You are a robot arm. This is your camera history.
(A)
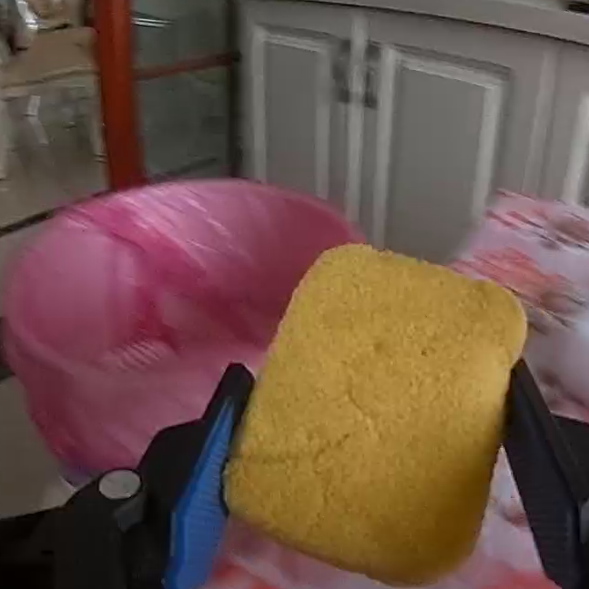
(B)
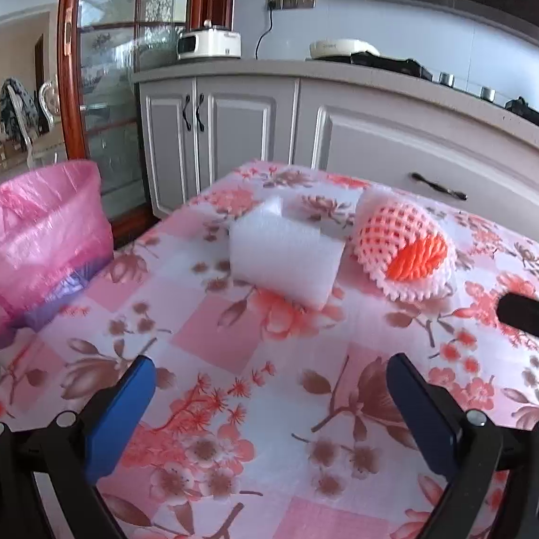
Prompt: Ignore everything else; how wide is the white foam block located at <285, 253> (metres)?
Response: Approximately 0.059 meters

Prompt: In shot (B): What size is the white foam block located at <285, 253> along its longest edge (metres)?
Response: Approximately 0.086 meters

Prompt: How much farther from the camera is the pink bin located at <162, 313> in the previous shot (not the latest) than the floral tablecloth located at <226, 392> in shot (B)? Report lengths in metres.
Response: 0.292 meters

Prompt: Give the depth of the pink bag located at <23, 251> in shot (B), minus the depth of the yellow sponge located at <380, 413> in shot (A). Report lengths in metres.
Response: 0.056 meters

